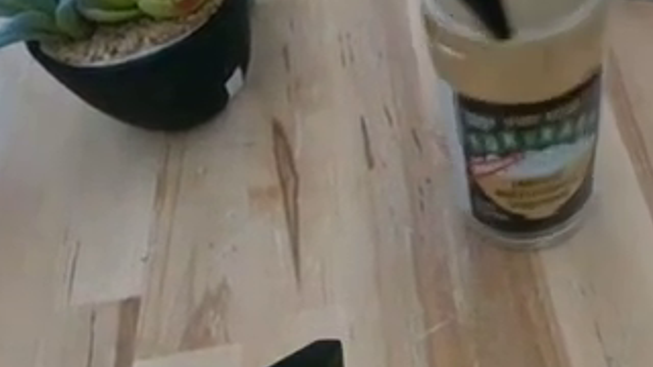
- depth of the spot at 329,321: 27.1 cm
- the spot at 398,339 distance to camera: 25.7 cm
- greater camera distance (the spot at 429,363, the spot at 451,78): the spot at 429,363
